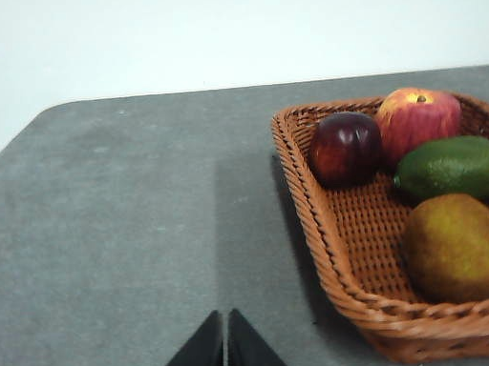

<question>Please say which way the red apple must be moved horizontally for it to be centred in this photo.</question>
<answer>left</answer>
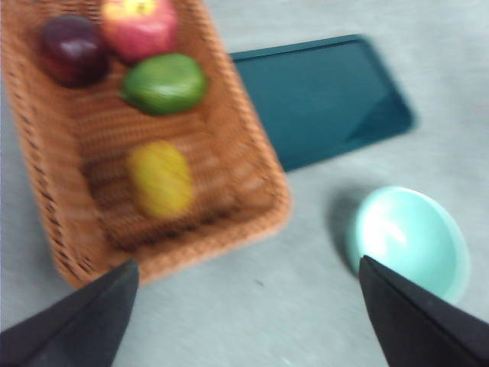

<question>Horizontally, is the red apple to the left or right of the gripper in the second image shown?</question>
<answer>left</answer>
